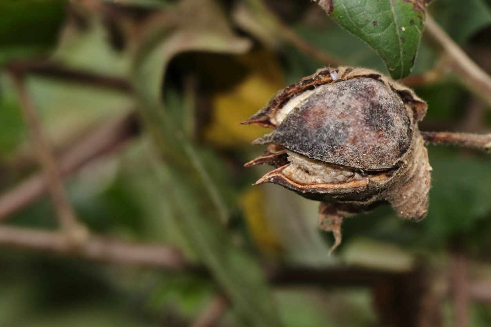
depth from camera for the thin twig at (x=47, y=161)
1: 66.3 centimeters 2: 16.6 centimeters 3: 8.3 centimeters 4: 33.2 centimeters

4

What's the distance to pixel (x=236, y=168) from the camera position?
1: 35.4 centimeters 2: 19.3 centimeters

1

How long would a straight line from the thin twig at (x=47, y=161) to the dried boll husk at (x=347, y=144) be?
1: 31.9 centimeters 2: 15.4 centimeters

2

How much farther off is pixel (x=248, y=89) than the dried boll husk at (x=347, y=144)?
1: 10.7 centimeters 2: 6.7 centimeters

1

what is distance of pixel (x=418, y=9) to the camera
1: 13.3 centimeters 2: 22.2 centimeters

2

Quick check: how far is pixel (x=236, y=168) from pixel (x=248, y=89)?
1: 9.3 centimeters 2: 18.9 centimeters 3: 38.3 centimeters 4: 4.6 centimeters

4

